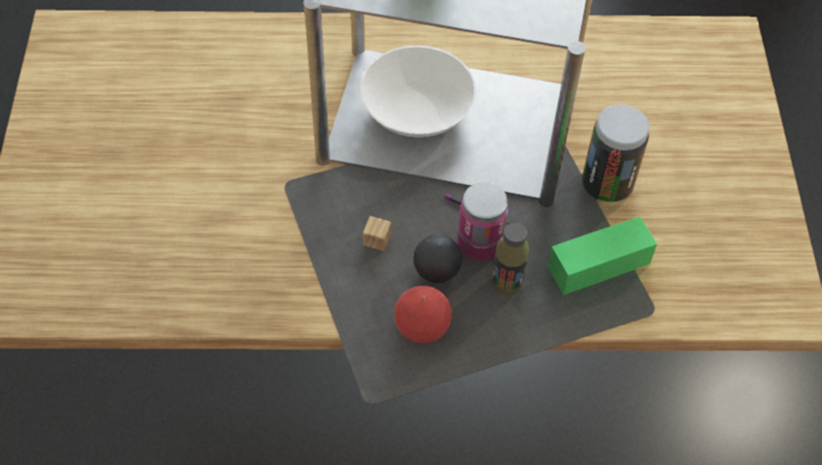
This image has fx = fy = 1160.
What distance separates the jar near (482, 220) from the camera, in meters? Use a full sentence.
The range from the camera to the jar near (482, 220) is 1.54 meters.
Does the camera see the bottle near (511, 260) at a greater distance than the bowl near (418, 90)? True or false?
False
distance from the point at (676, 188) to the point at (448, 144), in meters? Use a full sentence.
The Euclidean distance from the point at (676, 188) to the point at (448, 144) measures 0.34 meters.
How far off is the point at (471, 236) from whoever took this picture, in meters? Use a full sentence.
Relative to the camera, the point at (471, 236) sits at a depth of 1.58 meters.
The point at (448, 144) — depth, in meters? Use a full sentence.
Seen from the camera, the point at (448, 144) lies at a depth of 1.73 meters.
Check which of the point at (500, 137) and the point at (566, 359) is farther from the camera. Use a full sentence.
Depth comparison of the point at (500, 137) and the point at (566, 359): the farther is the point at (566, 359).
